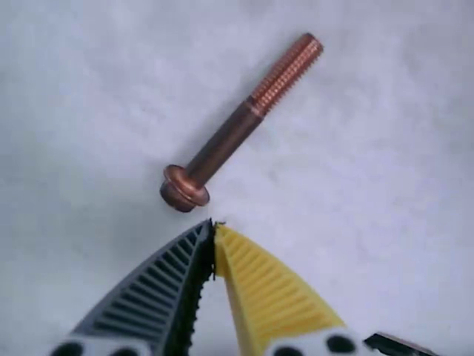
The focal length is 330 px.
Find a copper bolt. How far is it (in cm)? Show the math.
Position in the image: (235, 131)
Edges: (171, 205), (300, 36)
Size in the image = sqrt((300 - 171)^2 + (205 - 36)^2) = 213 px
Actual size: about 7.7 cm
Distance = focal length * actual size / size in the image = 330 * 7.7 / 213 = 11.9 cm
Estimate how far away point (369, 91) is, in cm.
12.2
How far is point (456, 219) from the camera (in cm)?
14.7
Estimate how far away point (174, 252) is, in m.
0.110
